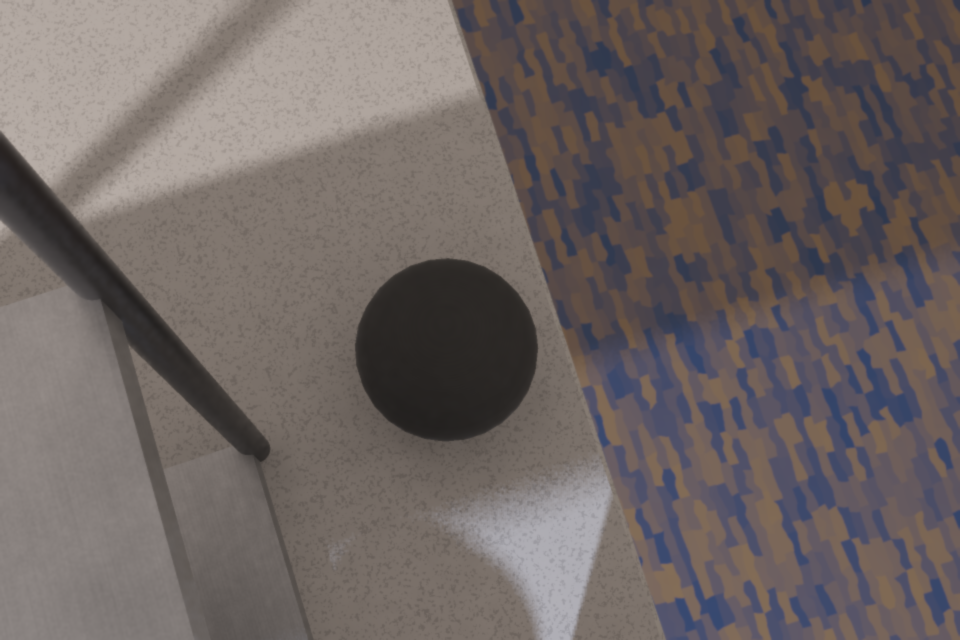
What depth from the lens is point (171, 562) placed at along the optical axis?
258 mm

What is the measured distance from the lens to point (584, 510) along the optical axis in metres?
0.473

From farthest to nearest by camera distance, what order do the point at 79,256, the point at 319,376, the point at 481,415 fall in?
the point at 319,376
the point at 481,415
the point at 79,256

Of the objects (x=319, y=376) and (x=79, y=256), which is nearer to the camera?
(x=79, y=256)

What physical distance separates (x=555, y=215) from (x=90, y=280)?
119.1 cm

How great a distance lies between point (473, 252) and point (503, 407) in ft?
0.284

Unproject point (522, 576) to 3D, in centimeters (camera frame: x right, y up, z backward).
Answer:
(1.6, -9.6, -46.6)

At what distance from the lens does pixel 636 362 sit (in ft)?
4.557

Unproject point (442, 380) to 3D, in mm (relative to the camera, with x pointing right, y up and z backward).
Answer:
(-13, -21, -424)

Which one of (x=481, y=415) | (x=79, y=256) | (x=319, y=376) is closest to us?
(x=79, y=256)

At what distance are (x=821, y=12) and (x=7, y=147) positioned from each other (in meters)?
1.434

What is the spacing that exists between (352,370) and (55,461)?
228mm

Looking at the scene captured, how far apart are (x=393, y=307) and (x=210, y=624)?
0.431ft

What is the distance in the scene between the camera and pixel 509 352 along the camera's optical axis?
43.1cm

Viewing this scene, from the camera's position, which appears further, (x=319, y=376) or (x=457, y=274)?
(x=319, y=376)

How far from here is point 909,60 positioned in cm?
149.4

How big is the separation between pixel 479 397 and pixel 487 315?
28 mm

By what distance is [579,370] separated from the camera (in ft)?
4.548

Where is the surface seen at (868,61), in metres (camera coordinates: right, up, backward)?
(0.465, 0.310, -1.493)

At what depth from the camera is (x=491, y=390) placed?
430 millimetres

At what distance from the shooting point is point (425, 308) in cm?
42.7

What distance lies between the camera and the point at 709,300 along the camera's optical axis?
1409 millimetres
